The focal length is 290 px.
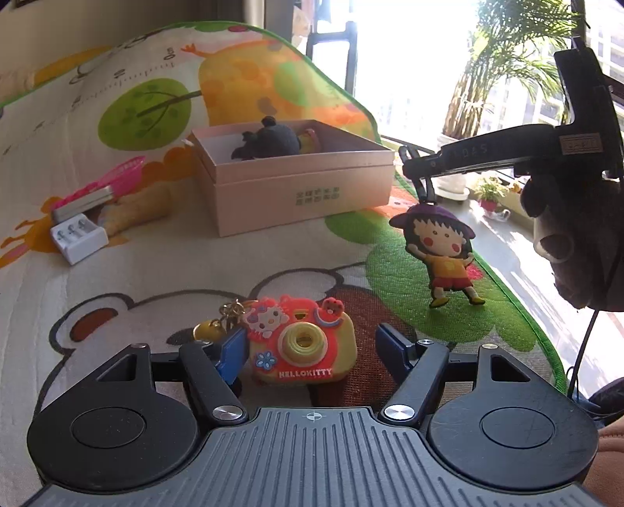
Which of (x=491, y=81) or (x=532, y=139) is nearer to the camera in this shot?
(x=532, y=139)

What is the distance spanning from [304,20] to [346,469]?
5.828ft

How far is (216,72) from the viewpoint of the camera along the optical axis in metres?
0.415

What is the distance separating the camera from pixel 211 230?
0.881 feet

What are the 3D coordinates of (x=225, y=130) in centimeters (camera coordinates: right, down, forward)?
(-12.6, -18.3, 37.8)

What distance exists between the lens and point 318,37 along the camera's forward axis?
2.434 meters

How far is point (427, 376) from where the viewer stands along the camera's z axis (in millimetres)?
76

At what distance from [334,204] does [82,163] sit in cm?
40.5

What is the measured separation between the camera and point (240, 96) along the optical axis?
1.422 ft

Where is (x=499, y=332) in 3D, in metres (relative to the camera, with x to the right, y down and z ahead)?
(0.138, 0.055, 0.179)

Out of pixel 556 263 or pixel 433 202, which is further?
pixel 433 202

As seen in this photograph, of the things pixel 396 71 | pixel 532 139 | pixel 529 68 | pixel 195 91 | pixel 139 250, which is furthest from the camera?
pixel 396 71

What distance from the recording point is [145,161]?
1.258ft

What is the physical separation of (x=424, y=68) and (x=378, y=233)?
243.1 centimetres

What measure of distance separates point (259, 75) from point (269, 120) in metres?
0.181

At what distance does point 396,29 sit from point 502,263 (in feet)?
6.874

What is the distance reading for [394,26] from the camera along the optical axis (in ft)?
6.049

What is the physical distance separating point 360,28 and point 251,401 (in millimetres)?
2955

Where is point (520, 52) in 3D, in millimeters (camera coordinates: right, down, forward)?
(1251, -1238, 1080)

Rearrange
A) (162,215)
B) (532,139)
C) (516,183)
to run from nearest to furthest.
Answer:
(532,139) → (162,215) → (516,183)

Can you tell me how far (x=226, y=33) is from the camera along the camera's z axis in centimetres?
44.0

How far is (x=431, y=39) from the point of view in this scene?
5.651ft

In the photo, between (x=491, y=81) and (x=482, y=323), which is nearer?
(x=482, y=323)
